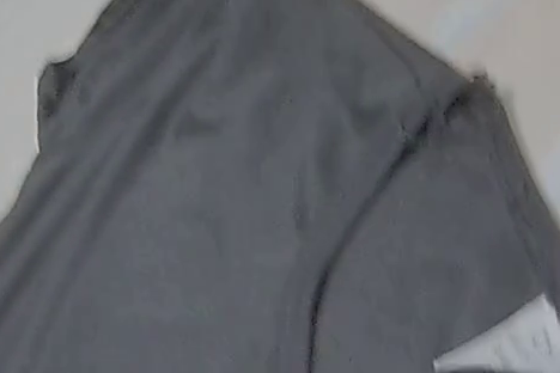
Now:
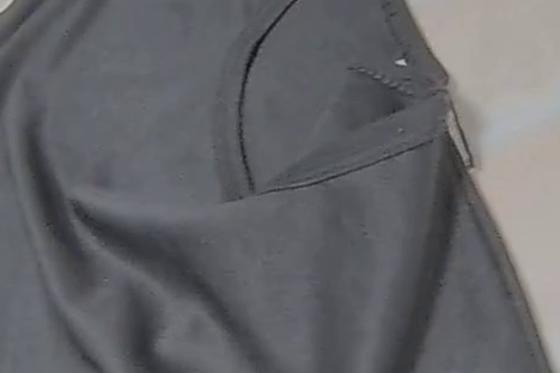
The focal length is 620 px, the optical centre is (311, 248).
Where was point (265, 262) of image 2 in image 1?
out of view
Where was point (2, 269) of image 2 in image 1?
out of view
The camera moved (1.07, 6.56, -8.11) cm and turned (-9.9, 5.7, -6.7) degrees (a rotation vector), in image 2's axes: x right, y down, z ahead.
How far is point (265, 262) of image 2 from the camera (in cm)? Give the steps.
Same point in image 1: out of view, so can't triangulate
Depth by eye ≈ 21.0 cm
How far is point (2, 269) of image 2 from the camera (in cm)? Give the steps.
Same point in image 1: out of view, so can't triangulate
Depth by eye ≈ 28.2 cm
